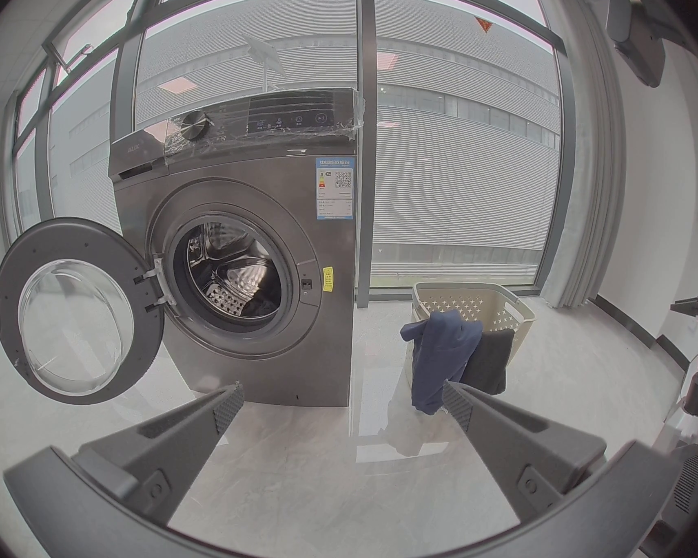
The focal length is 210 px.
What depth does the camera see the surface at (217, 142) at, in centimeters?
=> 29.2 cm
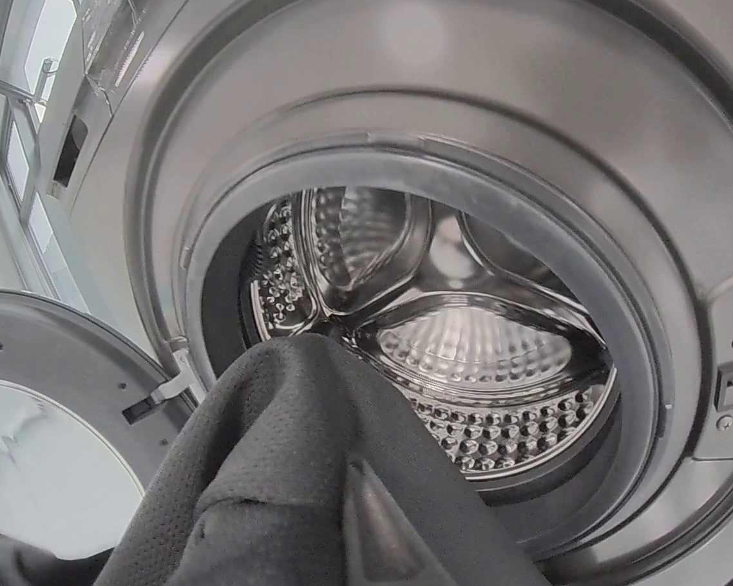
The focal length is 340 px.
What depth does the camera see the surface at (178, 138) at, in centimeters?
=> 16.6 cm
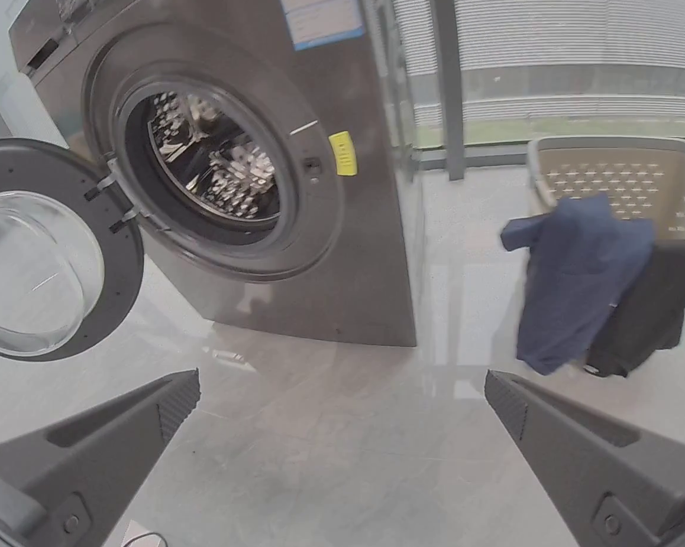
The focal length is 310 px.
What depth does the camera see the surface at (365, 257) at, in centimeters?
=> 45.1 cm
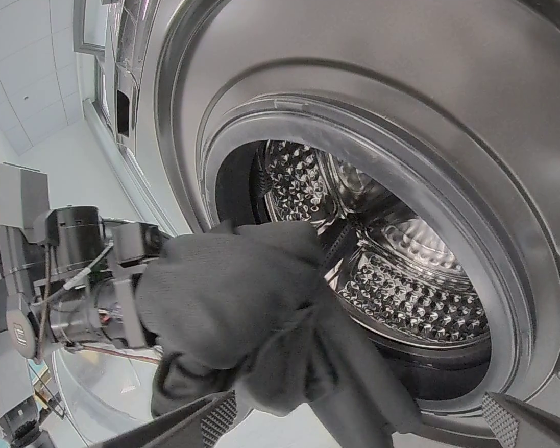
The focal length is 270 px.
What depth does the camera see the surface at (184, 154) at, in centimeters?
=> 26.8 cm
